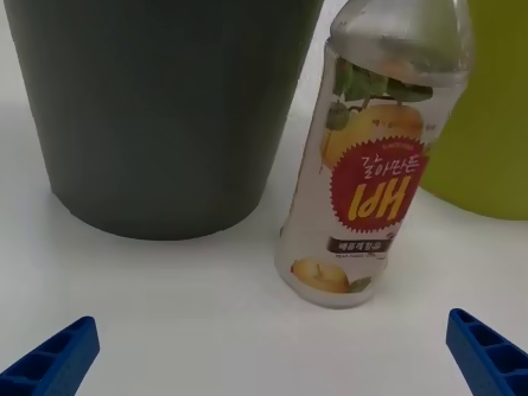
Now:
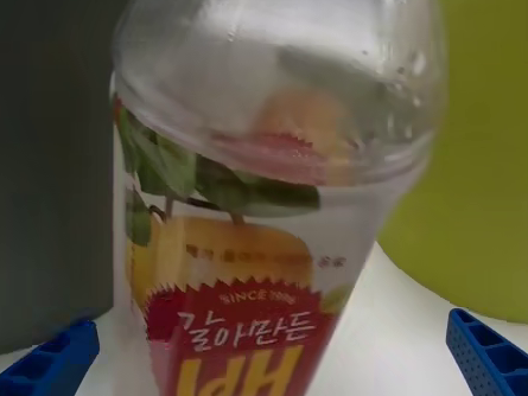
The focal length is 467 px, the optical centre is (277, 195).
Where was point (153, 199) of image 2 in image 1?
[354, 103]
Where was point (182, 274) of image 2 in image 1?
[367, 135]
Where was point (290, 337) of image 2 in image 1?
[407, 170]
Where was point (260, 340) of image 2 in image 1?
[394, 172]
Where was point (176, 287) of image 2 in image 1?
[362, 142]
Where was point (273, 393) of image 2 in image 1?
[393, 209]
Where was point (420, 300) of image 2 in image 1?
[440, 210]
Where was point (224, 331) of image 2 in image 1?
[380, 166]
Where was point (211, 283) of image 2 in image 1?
[381, 139]
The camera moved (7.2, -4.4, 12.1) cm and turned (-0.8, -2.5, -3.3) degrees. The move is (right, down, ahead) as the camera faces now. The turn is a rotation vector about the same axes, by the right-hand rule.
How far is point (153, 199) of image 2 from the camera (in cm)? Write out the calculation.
Match in image 1: (354, 103)
Lens distortion: small
Corrected for the turn = (354, 103) rotated by (0.8, 2.5, 3.3) degrees = (381, 101)
Shift in x = 381 - 153 = 228 px
Pixels from centre = 381 - 277 = 104 px
Depth = (focal length * move right - pixels from centre * move ahead) / shift = (467 * 7.2 - 104 * 12.1) / 228 = (3362.4 - 1258.4) / 228 = 2104 / 228 = 9.2 cm
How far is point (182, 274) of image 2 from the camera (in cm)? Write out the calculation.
Match in image 1: (367, 135)
Lens distortion: small
Corrected for the turn = (367, 135) rotated by (0.8, 2.5, 3.3) degrees = (392, 134)
Shift in x = 392 - 182 = 210 px
Pixels from centre = 392 - 277 = 115 px
Depth = (focal length * move right - pixels from centre * move ahead) / shift = (467 * 7.2 - 115 * 12.1) / 210 = (3362.4 - 1391.5) / 210 = 1970.9 / 210 = 9.4 cm
